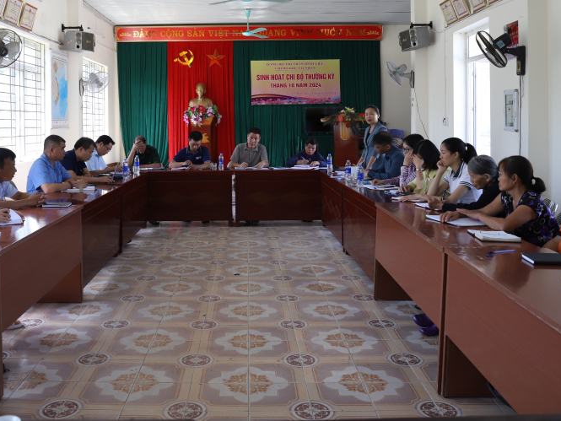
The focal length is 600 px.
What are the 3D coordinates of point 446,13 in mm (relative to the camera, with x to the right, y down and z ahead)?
(1922, -2287, 7180)

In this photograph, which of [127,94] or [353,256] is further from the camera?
[127,94]

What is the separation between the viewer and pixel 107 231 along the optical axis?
4773mm

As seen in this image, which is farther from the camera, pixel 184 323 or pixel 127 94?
pixel 127 94

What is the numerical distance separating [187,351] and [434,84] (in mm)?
5849

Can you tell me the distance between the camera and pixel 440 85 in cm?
761

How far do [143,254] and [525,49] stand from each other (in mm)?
3926

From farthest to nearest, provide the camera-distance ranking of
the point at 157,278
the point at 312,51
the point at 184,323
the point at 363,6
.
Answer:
the point at 312,51 > the point at 363,6 > the point at 157,278 > the point at 184,323

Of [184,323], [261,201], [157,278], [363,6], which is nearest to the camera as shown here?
[184,323]

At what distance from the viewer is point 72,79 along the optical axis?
28.0 ft

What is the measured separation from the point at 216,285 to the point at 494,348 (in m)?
2.62

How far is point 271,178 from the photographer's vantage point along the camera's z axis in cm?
687

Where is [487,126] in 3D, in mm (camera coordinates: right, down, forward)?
(2360, -968, 7121)

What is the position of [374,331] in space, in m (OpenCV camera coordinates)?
(0.53, 0.68, 3.45)

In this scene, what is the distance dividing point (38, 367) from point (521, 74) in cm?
484

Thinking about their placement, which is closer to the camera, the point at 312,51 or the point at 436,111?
the point at 436,111

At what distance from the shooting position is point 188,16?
10.1 m

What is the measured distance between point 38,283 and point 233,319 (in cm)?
117

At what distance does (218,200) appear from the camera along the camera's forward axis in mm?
6911

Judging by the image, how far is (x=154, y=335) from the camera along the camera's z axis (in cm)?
329

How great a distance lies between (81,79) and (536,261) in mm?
7934

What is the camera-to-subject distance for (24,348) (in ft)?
10.00

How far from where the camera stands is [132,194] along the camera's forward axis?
5849 mm
